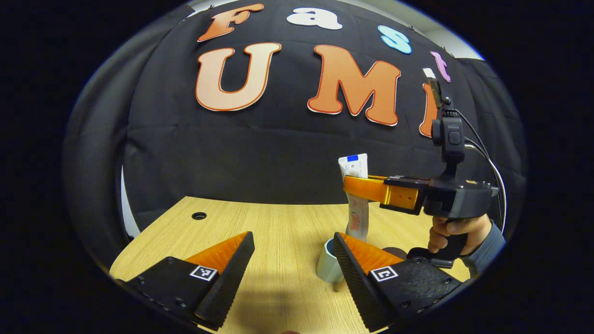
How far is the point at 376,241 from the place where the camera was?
1.290 feet

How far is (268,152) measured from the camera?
0.558m

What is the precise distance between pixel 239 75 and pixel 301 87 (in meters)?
0.244

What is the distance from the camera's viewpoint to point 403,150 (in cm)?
59.3

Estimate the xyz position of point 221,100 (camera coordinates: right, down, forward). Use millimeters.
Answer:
(-276, -279, 474)

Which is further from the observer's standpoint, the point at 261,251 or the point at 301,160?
the point at 301,160

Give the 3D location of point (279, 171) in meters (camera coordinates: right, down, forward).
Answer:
(-0.066, 0.021, 0.587)

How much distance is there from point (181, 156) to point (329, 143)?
59.8 centimetres

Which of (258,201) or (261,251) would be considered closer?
(261,251)

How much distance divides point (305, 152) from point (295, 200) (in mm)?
225

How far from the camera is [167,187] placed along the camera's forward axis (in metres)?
0.527

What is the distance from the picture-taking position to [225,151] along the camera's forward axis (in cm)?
53.5

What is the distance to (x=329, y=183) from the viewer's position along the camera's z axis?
0.623m

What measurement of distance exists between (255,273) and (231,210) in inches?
12.76

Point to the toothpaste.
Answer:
(357, 200)

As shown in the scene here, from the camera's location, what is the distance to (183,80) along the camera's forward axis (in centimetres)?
42.0

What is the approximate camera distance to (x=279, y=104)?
1.668 ft

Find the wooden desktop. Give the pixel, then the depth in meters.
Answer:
(275,224), 0.485 meters

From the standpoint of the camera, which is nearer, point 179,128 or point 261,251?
point 261,251

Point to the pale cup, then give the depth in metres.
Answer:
(330, 267), 0.239 metres
